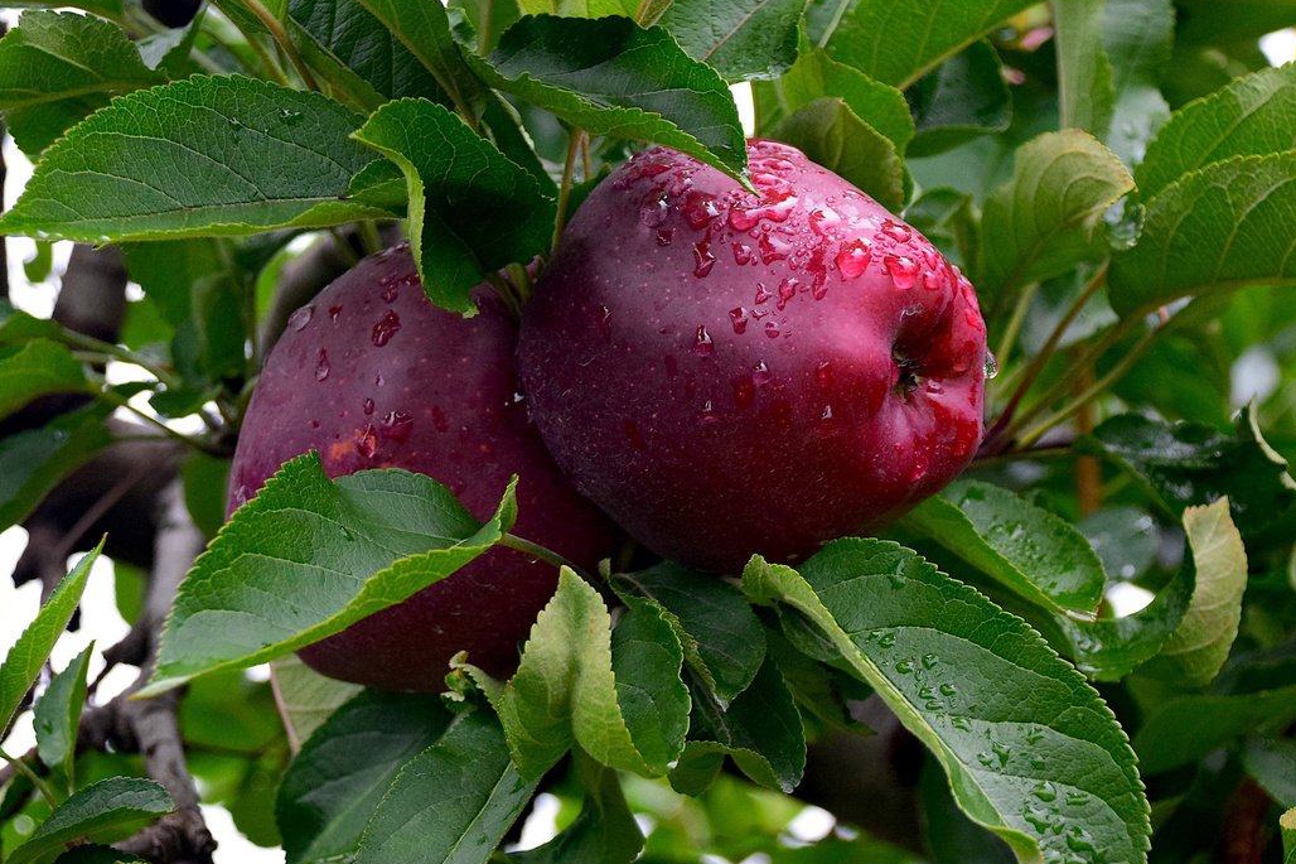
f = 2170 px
Measured in 3D, the distance from the dark red apple near (752, 360) to the green leaf near (314, 565) is 8 cm.
Between pixel (1078, 53) and the dark red apple near (752, 360), the nearer to the camera turns out to be the dark red apple near (752, 360).
Weighing the green leaf near (314, 565) against pixel (865, 32) for camera distance, the nearer is the green leaf near (314, 565).
Seen from the camera, pixel (1072, 708) lies at a depth of 35 cm.
In this image, the depth of pixel (565, 661) is roughly 35 cm.
As the crow flies, pixel (1078, 53) to pixel (565, 661) is 22 cm.
